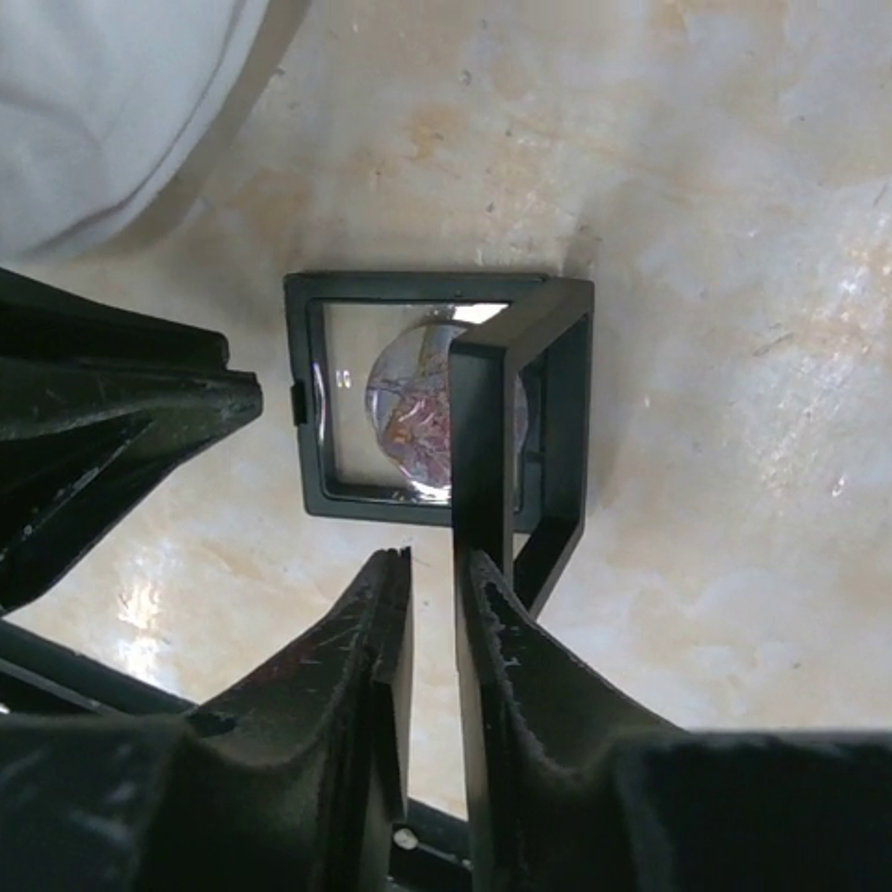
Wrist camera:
### how far do the fingers have to go forward to get to the black square display box seen at x=547, y=472
(in meters) Digits only.
0.051

### Operator question: is the black square display box seen at x=547, y=472 on the right of the gripper? Write 1 for yes and 0 for no.
1

